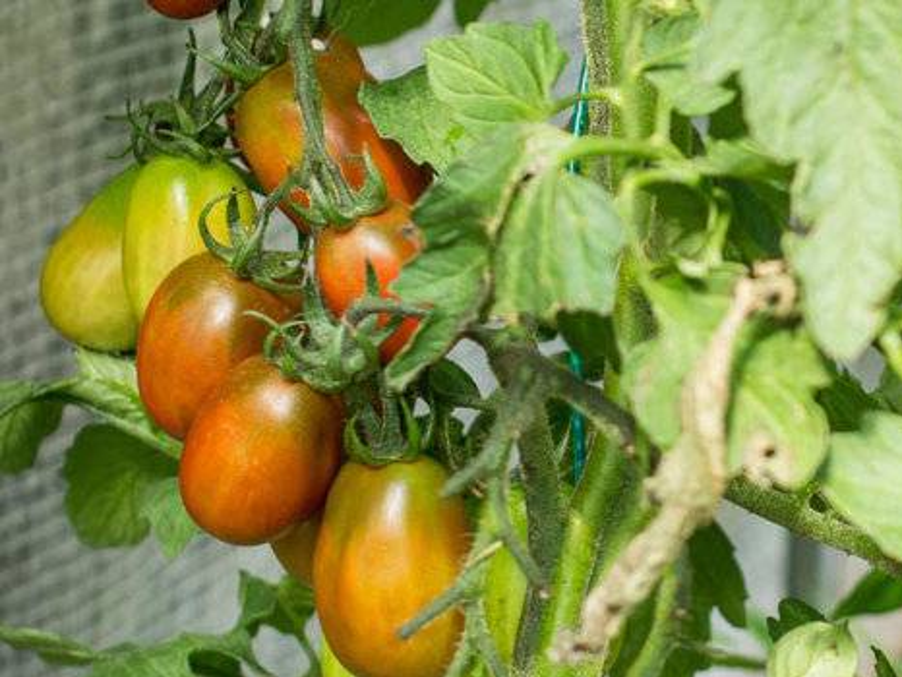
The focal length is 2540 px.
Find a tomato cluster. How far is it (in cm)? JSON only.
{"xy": [279, 412], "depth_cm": 68.0}
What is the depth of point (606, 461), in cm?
65.6
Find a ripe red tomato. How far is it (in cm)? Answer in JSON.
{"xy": [390, 571], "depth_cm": 68.3}
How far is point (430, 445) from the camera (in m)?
0.702
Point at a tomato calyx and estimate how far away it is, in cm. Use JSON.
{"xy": [182, 118], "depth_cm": 73.9}
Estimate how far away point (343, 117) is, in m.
0.710
